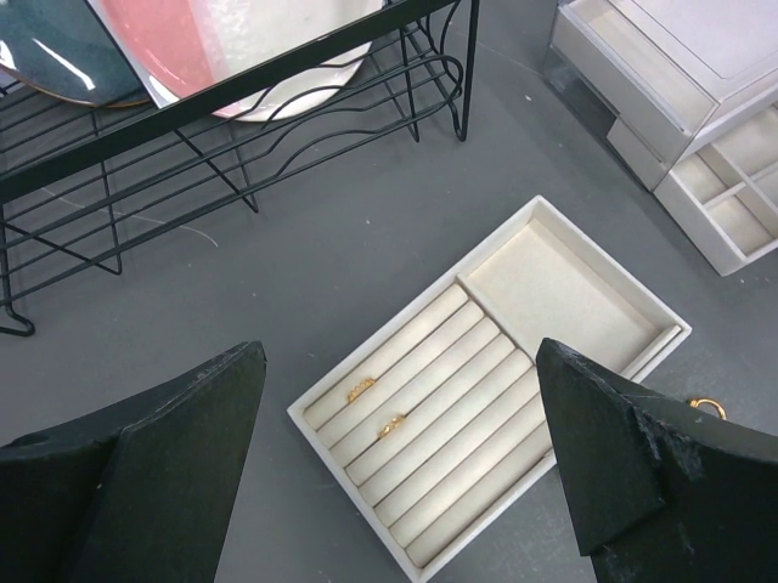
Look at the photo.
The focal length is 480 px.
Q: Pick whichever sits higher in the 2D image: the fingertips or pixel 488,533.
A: The fingertips.
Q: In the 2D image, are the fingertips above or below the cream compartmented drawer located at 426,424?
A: Above.
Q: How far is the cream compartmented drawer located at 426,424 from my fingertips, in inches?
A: ~6.8 inches.
